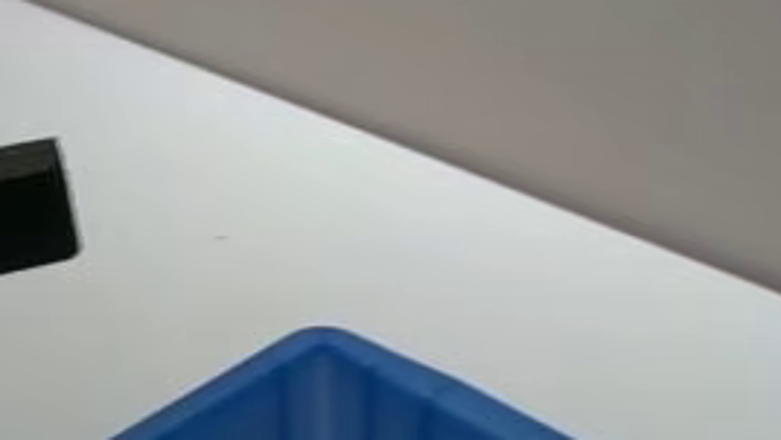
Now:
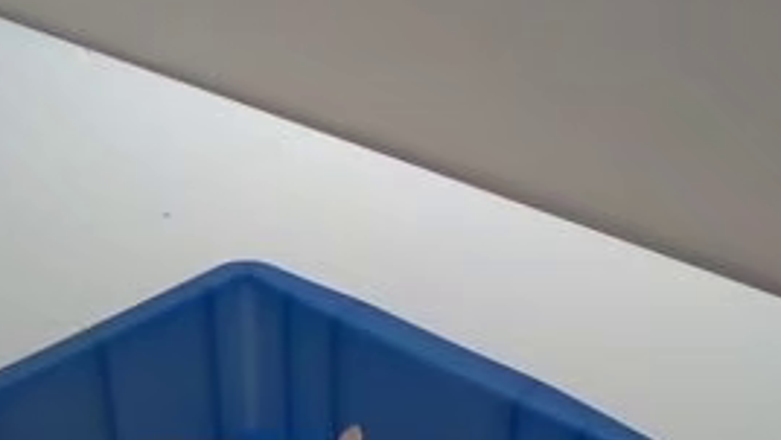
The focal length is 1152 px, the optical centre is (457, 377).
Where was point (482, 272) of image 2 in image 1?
[565, 311]
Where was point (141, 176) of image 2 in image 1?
[190, 197]
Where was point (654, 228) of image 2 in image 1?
[749, 259]
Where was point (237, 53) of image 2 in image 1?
[289, 57]
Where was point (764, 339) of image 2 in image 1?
out of view
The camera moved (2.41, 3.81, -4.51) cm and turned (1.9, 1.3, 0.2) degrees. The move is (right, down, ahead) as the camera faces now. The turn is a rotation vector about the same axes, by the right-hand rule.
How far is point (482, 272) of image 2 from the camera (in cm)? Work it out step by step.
Same point in image 1: (565, 311)
Lens distortion: small
Without the rotation = (565, 311) rotated by (-1.9, -1.3, -0.2) degrees = (538, 349)
Shift in y = 349 - 272 = 77 px
Pixels from centre = 349 - 377 = -28 px
Depth = (focal length * move down - pixels from centre * move ahead) / shift = (1152 * 3.81 - (-28) * (-4.51)) / 77 = (4389.12 - 126.28) / 77 = 4262.84 / 77 = 55.4 cm
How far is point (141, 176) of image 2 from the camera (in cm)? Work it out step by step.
Same point in image 1: (190, 197)
Lens distortion: small
Without the rotation = (190, 197) rotated by (-1.9, -1.3, -0.2) degrees = (163, 236)
Shift in y = 236 - 176 = 60 px
Pixels from centre = 236 - 377 = -141 px
Depth = (focal length * move down - pixels from centre * move ahead) / shift = (1152 * 3.81 - (-141) * (-4.51)) / 60 = (4389.12 - 635.91) / 60 = 3753.21 / 60 = 62.6 cm
